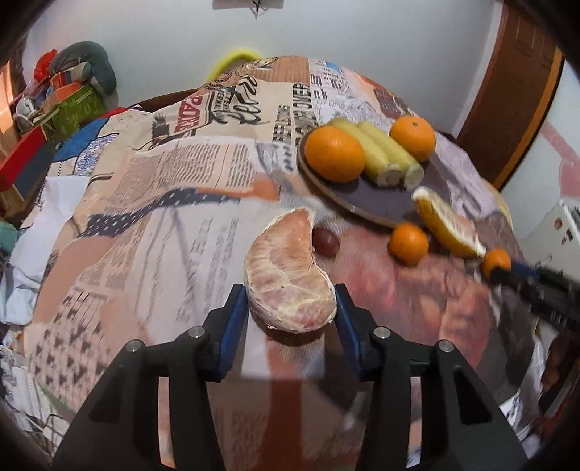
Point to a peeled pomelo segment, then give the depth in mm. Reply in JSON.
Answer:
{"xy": [286, 275], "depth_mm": 105}

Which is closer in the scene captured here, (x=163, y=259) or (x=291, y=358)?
(x=291, y=358)

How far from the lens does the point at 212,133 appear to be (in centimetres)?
25.0

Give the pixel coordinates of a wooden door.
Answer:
(515, 109)

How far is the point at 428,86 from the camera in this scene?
1.33 m

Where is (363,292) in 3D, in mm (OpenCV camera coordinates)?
(52, 41, 148)

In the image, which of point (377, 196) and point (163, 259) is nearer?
point (163, 259)

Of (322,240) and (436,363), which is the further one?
(322,240)

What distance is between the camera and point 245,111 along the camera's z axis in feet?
1.18

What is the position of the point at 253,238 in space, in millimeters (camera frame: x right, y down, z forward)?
(-28, 3, 166)

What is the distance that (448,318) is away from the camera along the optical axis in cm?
13.5

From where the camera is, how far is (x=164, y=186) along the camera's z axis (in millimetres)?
195

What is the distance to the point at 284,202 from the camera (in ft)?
0.65

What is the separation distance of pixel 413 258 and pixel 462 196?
0.604ft

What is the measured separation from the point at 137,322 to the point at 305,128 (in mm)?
303

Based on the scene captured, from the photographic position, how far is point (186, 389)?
0.154 ft

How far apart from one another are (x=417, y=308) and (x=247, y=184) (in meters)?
0.18

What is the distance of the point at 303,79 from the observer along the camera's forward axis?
465mm

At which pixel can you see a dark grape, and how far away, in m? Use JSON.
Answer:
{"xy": [325, 242], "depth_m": 0.161}

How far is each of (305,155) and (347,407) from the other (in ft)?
0.69
